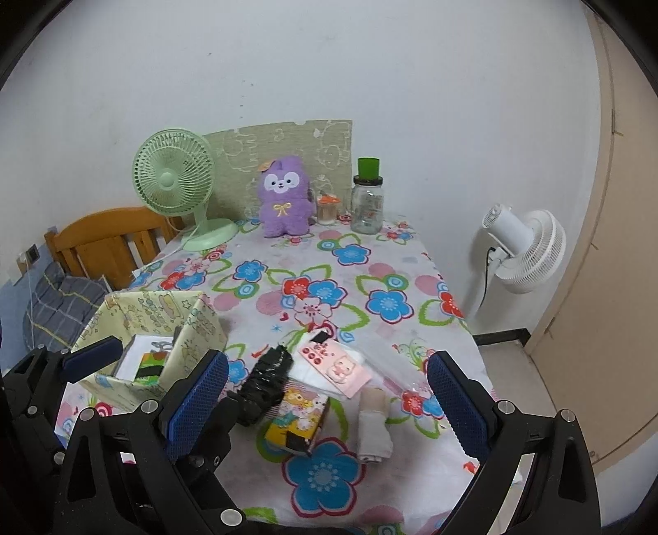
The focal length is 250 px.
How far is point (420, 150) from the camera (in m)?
0.626
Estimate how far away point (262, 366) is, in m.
0.288
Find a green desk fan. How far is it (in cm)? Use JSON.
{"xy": [172, 166], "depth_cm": 43.4}
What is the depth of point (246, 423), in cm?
23.8
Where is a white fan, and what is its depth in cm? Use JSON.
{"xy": [529, 255], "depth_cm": 55.7}
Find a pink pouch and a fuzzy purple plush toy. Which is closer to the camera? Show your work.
Pink pouch: at (323, 352), depth: about 30.5 cm
Fuzzy purple plush toy: at (286, 208), depth: about 60.3 cm
Compare the depths: 30.5 < 60.3
Answer: pink pouch
